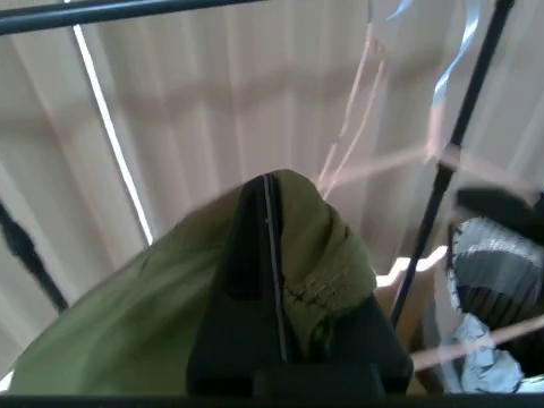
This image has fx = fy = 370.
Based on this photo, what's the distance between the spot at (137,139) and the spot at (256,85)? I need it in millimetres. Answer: 275
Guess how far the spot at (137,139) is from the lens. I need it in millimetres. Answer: 761
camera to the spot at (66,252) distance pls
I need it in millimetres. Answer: 909
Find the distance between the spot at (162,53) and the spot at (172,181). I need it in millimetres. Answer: 307
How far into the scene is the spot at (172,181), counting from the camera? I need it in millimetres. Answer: 887
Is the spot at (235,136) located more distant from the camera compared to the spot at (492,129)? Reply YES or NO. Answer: NO.
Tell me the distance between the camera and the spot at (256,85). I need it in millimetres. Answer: 785
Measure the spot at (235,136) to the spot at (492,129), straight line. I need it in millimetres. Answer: 768
